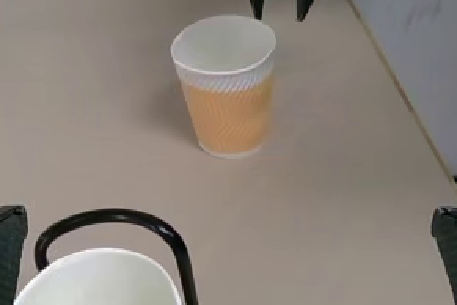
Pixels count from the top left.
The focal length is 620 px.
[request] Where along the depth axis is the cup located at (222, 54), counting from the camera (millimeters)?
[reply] That's 420 millimeters.
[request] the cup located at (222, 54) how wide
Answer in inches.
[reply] About 2.2 inches.
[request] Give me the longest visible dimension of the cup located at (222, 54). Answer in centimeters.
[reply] I make the cup located at (222, 54) about 9.5 centimeters.
